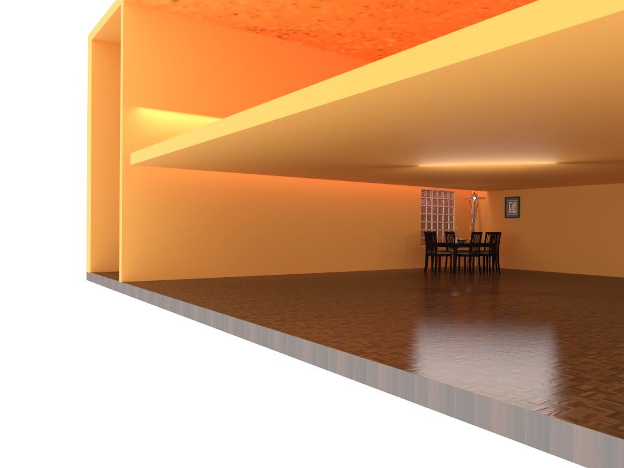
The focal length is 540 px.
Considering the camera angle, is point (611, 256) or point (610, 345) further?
point (611, 256)

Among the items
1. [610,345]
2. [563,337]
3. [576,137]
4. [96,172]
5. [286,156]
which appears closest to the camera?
[610,345]

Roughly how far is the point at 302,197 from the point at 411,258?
3049 mm

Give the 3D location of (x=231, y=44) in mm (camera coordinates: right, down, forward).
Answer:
(-1346, -3178, 9077)

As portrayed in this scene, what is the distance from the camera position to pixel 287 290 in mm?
7168

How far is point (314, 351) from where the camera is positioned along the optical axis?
3928 mm

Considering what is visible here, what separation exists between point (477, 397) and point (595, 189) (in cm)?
893

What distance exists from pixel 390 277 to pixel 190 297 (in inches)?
158

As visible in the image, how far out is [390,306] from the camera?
5840 mm

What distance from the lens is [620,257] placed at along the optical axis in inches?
389

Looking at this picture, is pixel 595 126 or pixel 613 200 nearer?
pixel 595 126

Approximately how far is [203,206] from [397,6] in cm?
432

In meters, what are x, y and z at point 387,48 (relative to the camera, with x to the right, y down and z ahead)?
(1.41, -3.45, 10.04)

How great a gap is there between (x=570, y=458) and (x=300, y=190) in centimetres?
788

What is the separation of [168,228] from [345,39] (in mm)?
4532

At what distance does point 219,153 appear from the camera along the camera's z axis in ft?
21.1

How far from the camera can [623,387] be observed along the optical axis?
287cm

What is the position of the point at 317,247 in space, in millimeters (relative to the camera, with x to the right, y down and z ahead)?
(109, 246, 10137)

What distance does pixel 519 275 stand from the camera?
997cm

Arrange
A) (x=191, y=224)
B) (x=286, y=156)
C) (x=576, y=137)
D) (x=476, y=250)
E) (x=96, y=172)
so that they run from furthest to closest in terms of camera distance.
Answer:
1. (x=476, y=250)
2. (x=96, y=172)
3. (x=191, y=224)
4. (x=286, y=156)
5. (x=576, y=137)

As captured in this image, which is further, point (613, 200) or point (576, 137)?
point (613, 200)

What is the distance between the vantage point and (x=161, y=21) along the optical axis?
839 centimetres

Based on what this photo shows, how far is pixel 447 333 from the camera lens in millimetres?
4350
